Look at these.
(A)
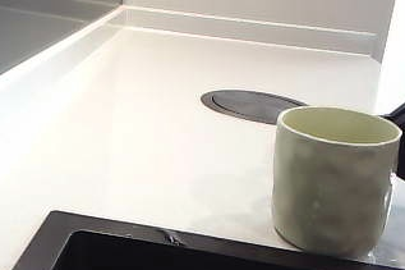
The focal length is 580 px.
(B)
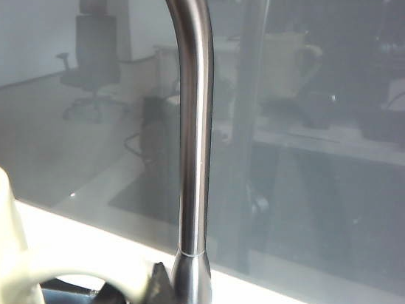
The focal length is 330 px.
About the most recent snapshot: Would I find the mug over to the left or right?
right

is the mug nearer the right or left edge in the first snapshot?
right

